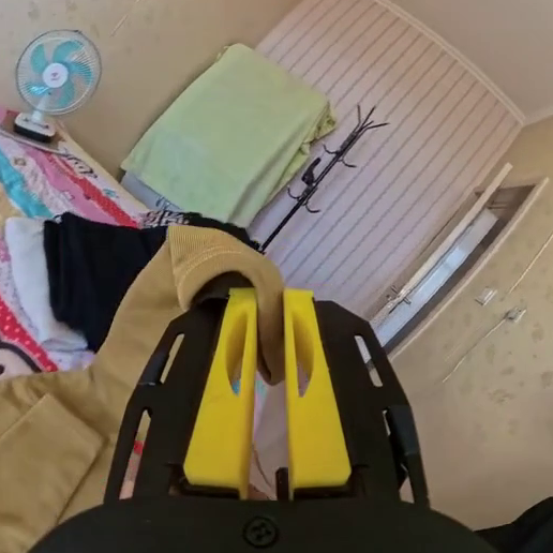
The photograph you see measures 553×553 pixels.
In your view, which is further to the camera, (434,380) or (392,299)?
(392,299)

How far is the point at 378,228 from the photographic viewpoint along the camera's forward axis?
93.79 inches

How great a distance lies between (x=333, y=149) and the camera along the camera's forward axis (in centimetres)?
221.1

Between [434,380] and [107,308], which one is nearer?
[107,308]

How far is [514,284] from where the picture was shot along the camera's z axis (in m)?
1.20

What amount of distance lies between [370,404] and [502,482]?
39.65 inches

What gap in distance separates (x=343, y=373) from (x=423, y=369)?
5.299ft

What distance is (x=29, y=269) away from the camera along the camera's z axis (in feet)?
1.80

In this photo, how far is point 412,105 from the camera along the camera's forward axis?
6.973ft

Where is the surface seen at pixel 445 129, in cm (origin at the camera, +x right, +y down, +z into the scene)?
(139.7, -124.7, 213.8)

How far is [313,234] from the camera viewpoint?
244.1 centimetres

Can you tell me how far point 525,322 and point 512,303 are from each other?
168 mm

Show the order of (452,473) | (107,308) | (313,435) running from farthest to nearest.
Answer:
1. (452,473)
2. (107,308)
3. (313,435)

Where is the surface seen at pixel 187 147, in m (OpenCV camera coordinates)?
(-0.643, -0.937, 2.032)

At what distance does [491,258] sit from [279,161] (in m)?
1.54

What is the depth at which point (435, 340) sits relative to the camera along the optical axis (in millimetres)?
1530

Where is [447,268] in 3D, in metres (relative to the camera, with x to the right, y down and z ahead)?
(1.228, -0.072, 1.977)

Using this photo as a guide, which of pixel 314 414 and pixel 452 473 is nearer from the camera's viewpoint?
pixel 314 414

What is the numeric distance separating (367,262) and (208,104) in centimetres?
174.4

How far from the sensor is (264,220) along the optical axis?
94.30 inches

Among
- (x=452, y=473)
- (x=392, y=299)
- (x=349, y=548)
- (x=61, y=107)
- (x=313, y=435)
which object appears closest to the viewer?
(x=349, y=548)

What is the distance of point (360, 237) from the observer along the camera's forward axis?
7.911 feet

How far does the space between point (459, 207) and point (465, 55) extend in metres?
1.38
